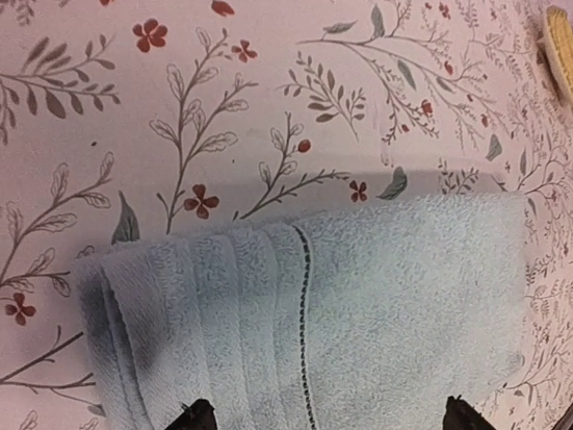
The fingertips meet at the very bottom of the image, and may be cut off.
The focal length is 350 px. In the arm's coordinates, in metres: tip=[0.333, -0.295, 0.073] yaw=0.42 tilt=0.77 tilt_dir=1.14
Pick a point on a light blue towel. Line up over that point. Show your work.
Light blue towel: at (329, 329)
Spot straight below the gripper: (254, 370)
Error right in the picture ≈ 0.035 m
Error up in the picture ≈ 0.014 m
Picture right, in the arm's axes = (cos(yaw), sin(yaw)) = (cos(0.42), sin(0.42)) = (0.913, 0.408)
Picture up, in the arm's axes = (-sin(yaw), cos(yaw)) = (-0.408, 0.913)
Move = error right × picture right + error up × picture up = 0.035 × (0.913, 0.408) + 0.014 × (-0.408, 0.913) = (0.026, 0.027) m
Target = tip + move = (0.333, -0.295) + (0.026, 0.027) = (0.359, -0.268) m
Distance to move = √(0.026² + 0.027²) = 0.037 m
Lined up already (within 0.02 m)? 0.037 ≥ 0.02, so no
